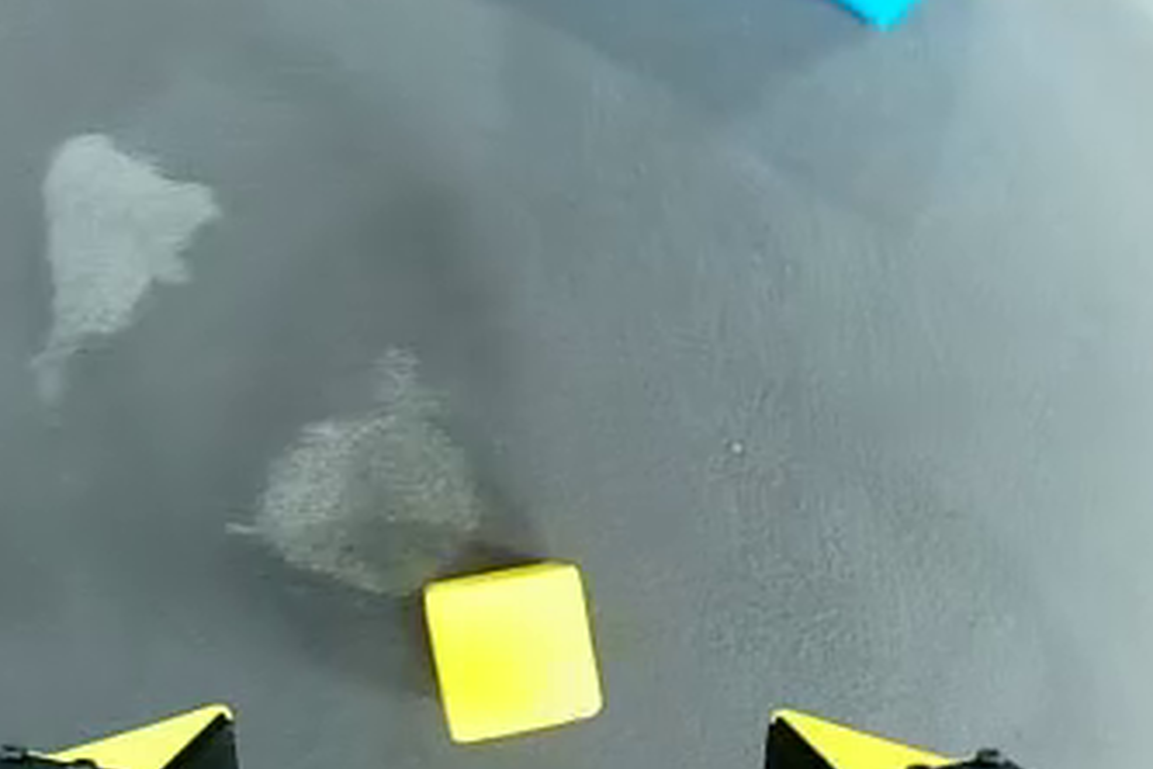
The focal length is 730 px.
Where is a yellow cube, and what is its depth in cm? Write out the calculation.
Position in the image: (514, 649)
Edges: (438, 664), (592, 638)
Apparent size = sqrt((592 - 438)^2 + (664 - 638)^2) = 156 px
Physical size ≈ 2.9 cm
Depth = focal length * physical size / apparent size = 730 * 2.9 / 156 = 13.6 cm
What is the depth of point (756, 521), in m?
0.175
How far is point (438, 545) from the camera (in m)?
0.166
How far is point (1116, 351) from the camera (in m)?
0.200
